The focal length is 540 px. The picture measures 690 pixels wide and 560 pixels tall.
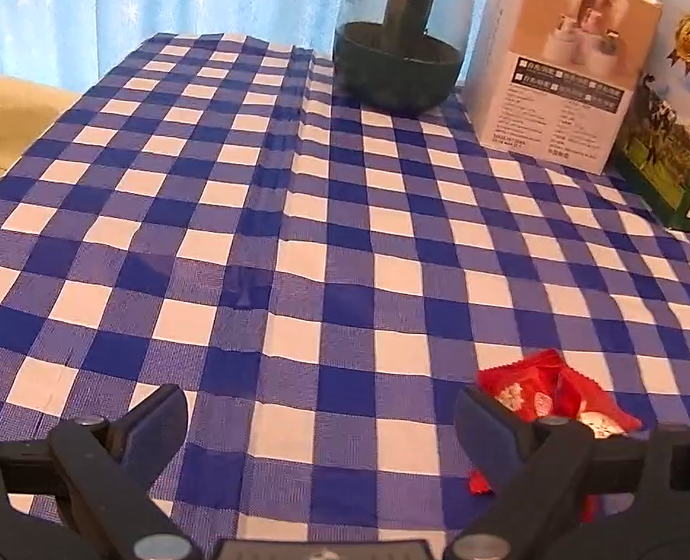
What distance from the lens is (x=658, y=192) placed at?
1.480 feet

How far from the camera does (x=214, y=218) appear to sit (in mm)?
322

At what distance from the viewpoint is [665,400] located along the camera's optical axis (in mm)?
282

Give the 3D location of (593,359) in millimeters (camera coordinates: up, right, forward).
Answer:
(-48, 147, 295)

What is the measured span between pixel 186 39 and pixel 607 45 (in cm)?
45.2

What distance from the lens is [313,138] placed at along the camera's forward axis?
426mm

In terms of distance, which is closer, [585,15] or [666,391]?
[666,391]

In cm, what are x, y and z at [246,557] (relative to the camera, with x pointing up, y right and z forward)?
(-3.4, -1.1, 5.9)

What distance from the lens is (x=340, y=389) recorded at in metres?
0.251

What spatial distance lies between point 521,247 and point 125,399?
0.271 metres

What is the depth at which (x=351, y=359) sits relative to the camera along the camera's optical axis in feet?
0.874

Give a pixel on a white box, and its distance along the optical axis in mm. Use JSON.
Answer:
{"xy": [564, 55], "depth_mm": 423}

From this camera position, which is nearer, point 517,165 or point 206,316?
point 206,316

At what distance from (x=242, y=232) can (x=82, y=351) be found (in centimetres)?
12.2

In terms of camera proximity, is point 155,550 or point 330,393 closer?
point 155,550

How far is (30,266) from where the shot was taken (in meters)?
0.262

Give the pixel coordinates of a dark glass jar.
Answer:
(403, 26)

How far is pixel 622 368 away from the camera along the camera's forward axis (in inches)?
11.55

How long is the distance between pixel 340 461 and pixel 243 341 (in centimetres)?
7.7
